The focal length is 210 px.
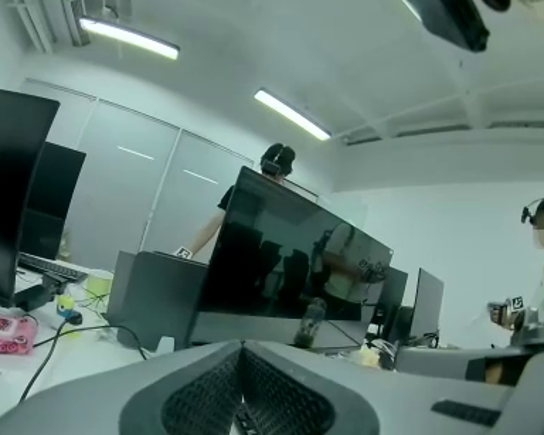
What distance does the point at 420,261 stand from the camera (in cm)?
256.8

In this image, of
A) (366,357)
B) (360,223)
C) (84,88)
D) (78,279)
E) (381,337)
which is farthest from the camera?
(360,223)

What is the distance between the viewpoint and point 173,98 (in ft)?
8.72

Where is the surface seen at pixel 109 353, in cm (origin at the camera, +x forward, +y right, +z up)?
(32.9, -35.0, -29.9)

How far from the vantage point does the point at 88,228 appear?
6.766 feet

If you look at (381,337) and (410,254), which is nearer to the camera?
(381,337)

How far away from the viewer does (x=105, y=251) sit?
7.114 ft

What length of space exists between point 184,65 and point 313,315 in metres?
3.65

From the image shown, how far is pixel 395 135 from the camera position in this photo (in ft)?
11.50

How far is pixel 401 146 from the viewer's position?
336.5 centimetres

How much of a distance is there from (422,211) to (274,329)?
317.7 cm

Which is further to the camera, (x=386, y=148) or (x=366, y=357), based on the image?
(x=386, y=148)

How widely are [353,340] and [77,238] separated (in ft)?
9.85

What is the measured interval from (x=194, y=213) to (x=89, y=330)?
252.8 centimetres

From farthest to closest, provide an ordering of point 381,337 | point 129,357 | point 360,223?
point 360,223
point 381,337
point 129,357

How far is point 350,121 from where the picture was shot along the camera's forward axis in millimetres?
3491

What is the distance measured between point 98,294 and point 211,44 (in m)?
3.44

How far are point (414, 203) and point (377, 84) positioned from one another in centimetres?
170.6

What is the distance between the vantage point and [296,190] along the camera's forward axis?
369.5 cm

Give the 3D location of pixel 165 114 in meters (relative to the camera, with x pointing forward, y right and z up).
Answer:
(2.600, -1.426, 1.476)

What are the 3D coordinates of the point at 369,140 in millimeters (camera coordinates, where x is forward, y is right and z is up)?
(3919, 1854, 1457)

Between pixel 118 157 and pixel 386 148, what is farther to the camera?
pixel 386 148

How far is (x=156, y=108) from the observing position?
2540mm
